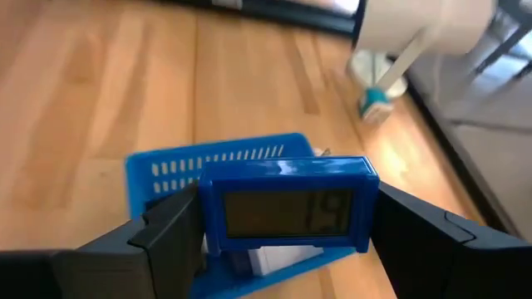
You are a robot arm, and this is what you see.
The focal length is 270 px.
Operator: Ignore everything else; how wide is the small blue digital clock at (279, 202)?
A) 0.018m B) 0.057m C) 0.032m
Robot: C)
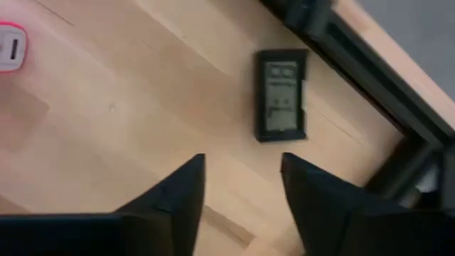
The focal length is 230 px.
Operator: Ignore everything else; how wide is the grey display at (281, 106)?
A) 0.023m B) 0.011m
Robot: A)
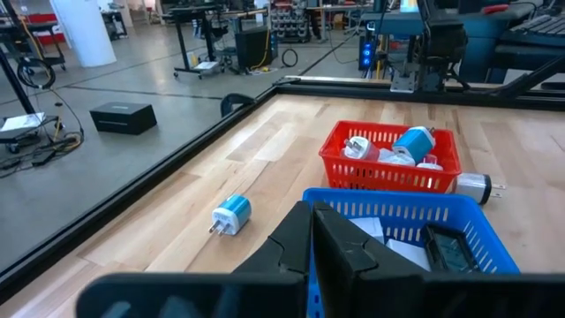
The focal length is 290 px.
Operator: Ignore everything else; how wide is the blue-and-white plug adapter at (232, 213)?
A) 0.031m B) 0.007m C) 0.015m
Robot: A)
